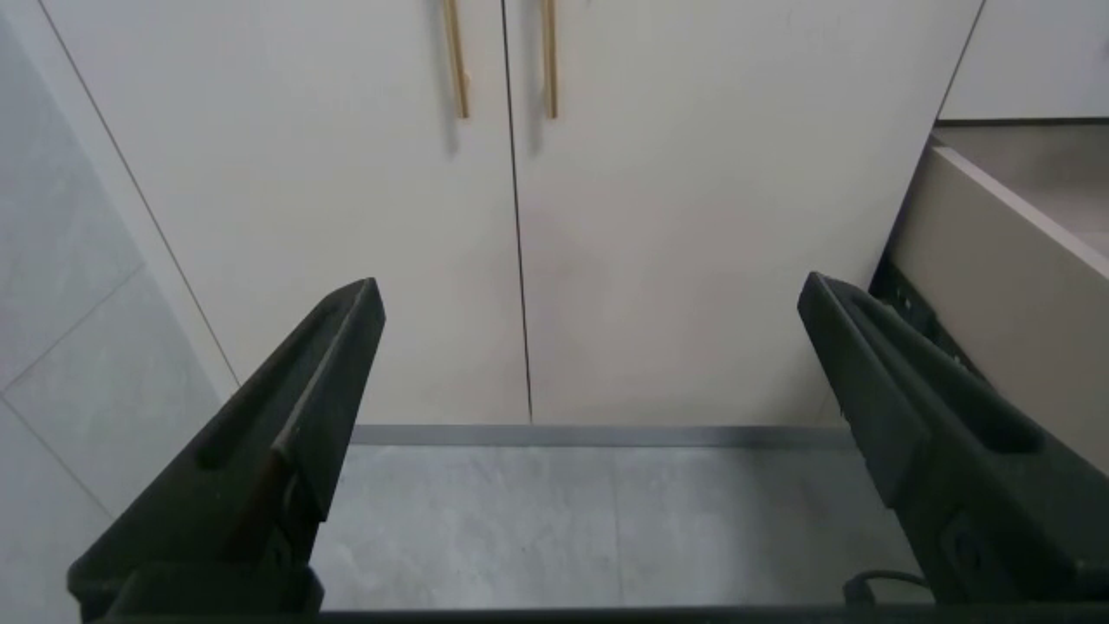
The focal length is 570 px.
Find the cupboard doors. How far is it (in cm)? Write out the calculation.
Pixel: (695, 174)
Edges: (518, 212), (896, 212)
Span in the image = 896 − 518 = 378 px
Real span ≈ 37.1 cm
Distance = focal length × real span / span in the image = 570 × 37.1 / 378 = 55.9 cm
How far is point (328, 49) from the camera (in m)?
0.468
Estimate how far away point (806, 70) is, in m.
0.471
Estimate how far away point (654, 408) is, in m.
0.745
